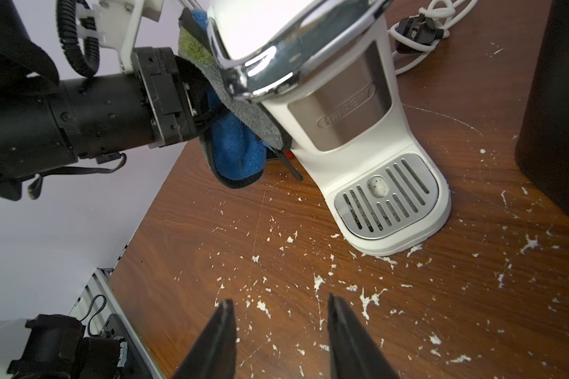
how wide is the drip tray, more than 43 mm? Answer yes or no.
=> Yes
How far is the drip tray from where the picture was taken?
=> Roughly 258 mm
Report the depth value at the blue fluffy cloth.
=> Roughly 259 mm
